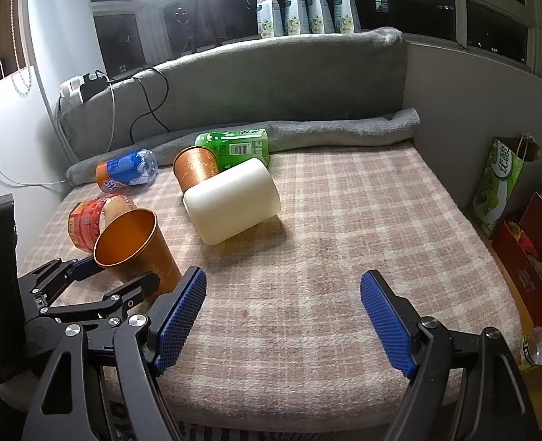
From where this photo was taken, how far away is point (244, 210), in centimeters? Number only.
25.6
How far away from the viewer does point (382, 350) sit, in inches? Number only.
6.5
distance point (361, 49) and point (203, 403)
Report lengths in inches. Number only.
20.5
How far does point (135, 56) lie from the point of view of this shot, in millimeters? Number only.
876
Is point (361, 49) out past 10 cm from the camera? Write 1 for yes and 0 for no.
1
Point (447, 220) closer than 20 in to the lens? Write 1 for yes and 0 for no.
1
